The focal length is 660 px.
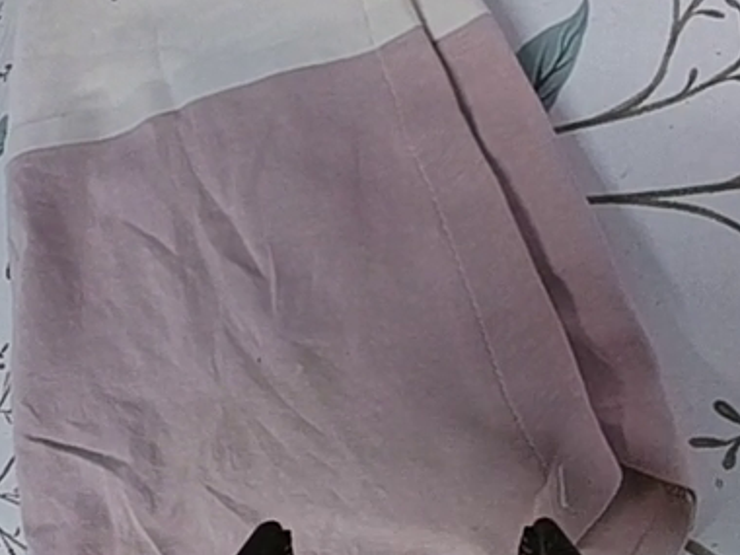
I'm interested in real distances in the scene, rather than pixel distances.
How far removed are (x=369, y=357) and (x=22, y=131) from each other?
14.7cm

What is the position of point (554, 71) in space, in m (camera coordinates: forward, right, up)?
(0.135, 0.040, 0.044)

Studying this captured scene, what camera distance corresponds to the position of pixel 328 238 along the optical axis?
6.09 inches

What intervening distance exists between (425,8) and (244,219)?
0.07 metres

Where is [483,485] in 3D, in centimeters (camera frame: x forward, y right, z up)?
(13.8, 2.4, -4.5)

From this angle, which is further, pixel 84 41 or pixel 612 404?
pixel 84 41

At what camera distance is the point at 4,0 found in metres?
0.22

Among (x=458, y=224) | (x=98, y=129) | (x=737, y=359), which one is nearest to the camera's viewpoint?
(x=737, y=359)

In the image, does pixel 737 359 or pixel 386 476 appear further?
pixel 386 476

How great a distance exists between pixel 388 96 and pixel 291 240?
41mm

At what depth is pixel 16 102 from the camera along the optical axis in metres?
0.21

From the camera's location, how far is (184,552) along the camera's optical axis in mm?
169

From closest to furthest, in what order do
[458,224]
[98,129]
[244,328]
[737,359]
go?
[737,359] → [458,224] → [244,328] → [98,129]

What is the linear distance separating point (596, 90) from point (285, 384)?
0.10m

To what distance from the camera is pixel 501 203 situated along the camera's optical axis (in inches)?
5.32

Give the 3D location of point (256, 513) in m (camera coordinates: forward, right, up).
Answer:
(0.160, -0.029, -0.060)

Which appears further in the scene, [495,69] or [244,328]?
[244,328]

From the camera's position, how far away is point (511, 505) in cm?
13.5

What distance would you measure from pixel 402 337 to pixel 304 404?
0.03 meters

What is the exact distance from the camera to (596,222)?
0.13 metres

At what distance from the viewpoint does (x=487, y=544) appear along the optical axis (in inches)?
5.39

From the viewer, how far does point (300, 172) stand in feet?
0.52

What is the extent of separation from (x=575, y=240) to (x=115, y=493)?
144 millimetres
